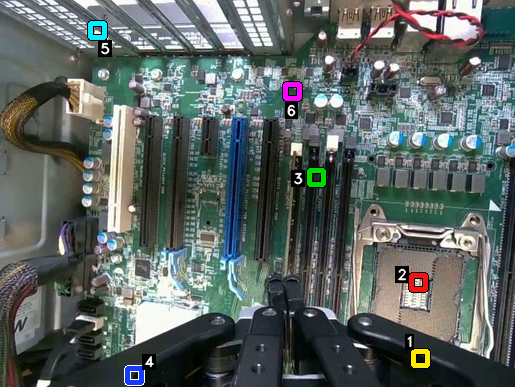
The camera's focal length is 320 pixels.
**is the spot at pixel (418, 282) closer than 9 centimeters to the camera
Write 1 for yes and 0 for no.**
0

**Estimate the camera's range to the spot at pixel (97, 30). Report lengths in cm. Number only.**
18.7

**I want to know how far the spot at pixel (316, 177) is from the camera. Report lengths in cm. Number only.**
19.6

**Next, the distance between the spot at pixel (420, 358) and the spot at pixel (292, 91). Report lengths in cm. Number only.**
16.3

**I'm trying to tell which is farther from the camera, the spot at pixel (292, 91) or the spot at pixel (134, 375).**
spot at pixel (292, 91)

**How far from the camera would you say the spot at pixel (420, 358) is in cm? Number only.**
8.4

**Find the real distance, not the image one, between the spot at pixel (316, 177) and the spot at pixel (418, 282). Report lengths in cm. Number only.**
8.8

